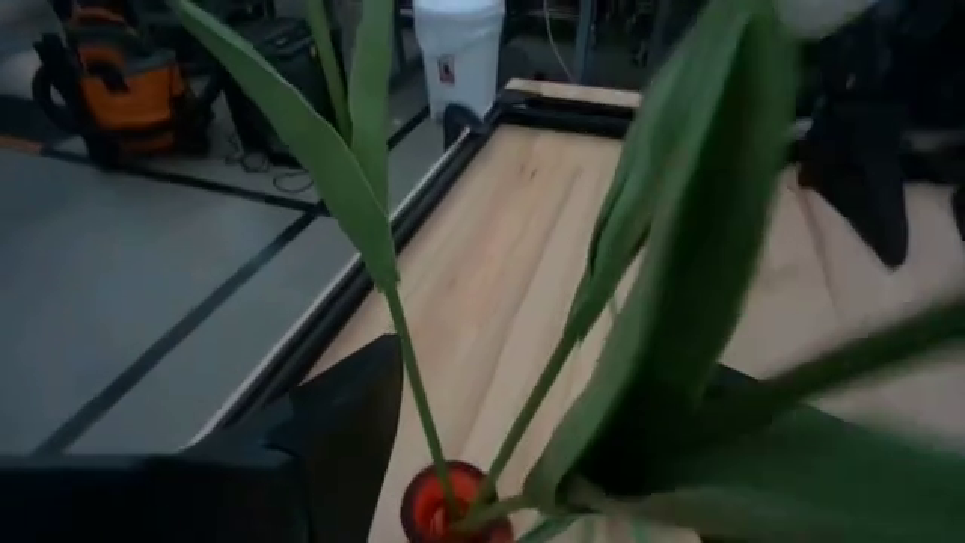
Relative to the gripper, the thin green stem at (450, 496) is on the left.
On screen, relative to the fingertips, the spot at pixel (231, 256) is higher.
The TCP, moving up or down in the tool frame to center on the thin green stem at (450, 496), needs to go 8.3 cm down.
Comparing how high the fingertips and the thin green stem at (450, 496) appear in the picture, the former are higher.
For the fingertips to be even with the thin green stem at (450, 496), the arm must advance 4.5 cm.
